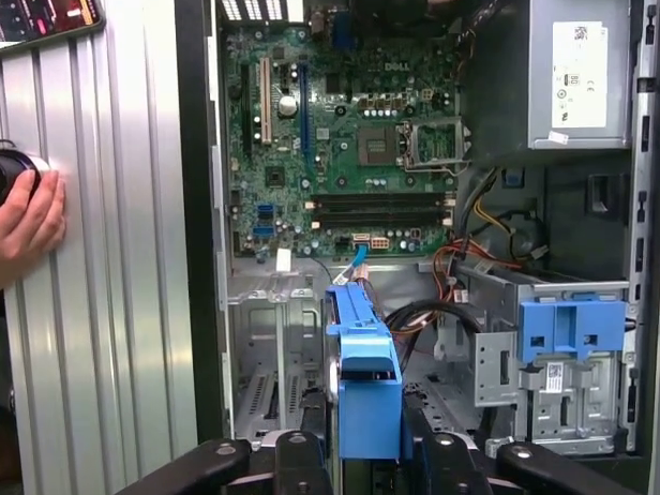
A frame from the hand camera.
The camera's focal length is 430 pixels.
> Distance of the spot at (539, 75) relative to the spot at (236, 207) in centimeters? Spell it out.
thirty-one centimetres
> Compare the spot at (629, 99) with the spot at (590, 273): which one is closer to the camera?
the spot at (629, 99)
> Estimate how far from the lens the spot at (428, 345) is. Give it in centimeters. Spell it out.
fifty centimetres
